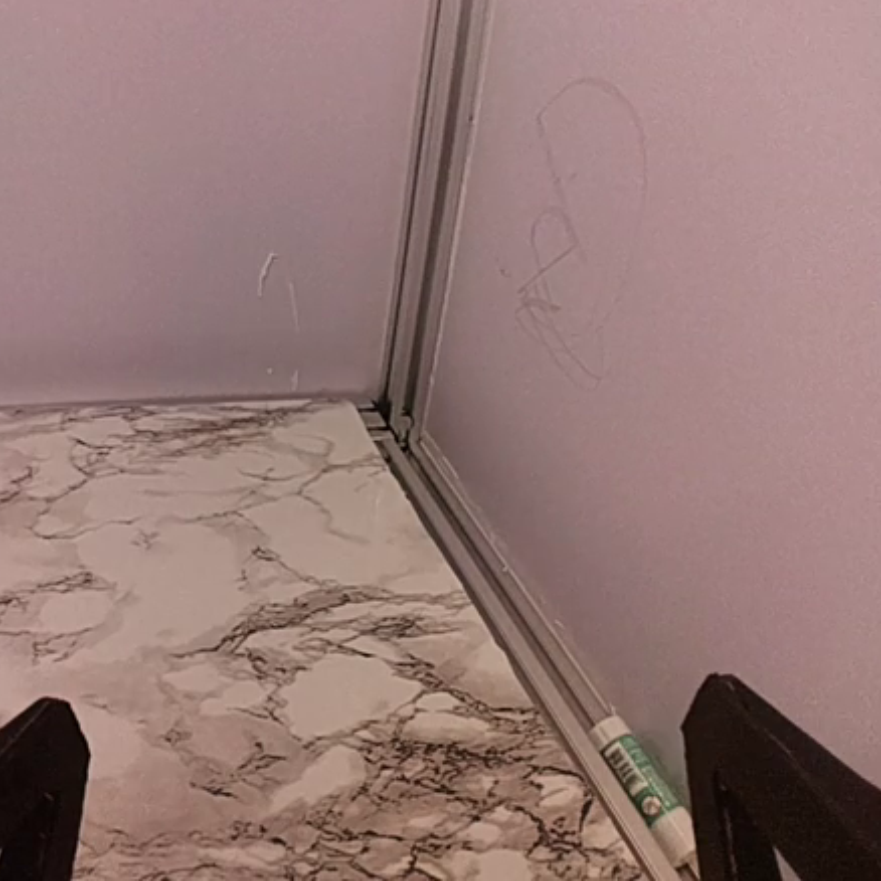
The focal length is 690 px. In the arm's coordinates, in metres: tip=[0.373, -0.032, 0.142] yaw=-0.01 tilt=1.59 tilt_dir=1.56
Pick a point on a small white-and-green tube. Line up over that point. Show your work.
Small white-and-green tube: at (640, 777)
Where the gripper would land: below the image
Gap right in the image ≈ 0.123 m
Gap up in the image ≈ 0.084 m
Image right, in the arm's axes = (cos(yaw), sin(yaw)) = (cos(-0.01), sin(-0.01)) = (1.000, -0.010)
Image up, in the arm's axes = (-sin(yaw), cos(yaw)) = (0.010, 1.000)
Move = gap right × image right + gap up × image up = 0.123 × (1.000, -0.010) + 0.084 × (0.010, 1.000) = (0.124, 0.083) m
Target = tip + move = (0.373, -0.032) + (0.124, 0.083) = (0.497, 0.051) m
Length of the move = √(0.124² + 0.083²) = 0.149 m
Lined up to begin with (within 0.02 m)? 0.149 ≥ 0.02, so no
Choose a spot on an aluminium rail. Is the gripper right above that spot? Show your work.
Aluminium rail: at (507, 580)
Where the gripper would land: below the image
Gap right in the image ≈ 0.095 m
Gap up in the image ≈ 0.235 m
Image right, in the arm's axes = (cos(yaw), sin(yaw)) = (cos(-0.01), sin(-0.01)) = (1.000, -0.010)
Image up, in the arm's axes = (-sin(yaw), cos(yaw)) = (0.010, 1.000)
Move = gap right × image right + gap up × image up = 0.095 × (1.000, -0.010) + 0.235 × (0.010, 1.000) = (0.097, 0.234) m
Target = tip + move = (0.373, -0.032) + (0.097, 0.234) = (0.470, 0.202) m
Length of the move = √(0.097² + 0.234²) = 0.253 m
Lined up (within 0.02 m)? 0.253 ≥ 0.02, so no
